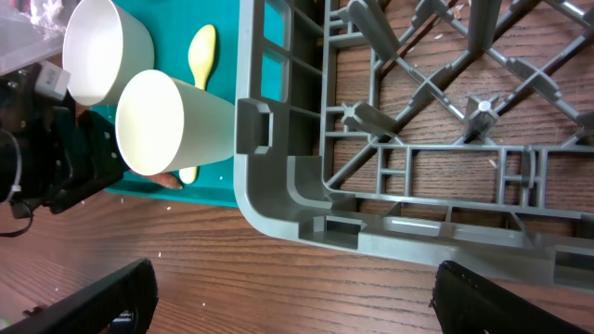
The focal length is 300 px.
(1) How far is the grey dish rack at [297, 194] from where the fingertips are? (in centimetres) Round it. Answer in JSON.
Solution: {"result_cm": 10}
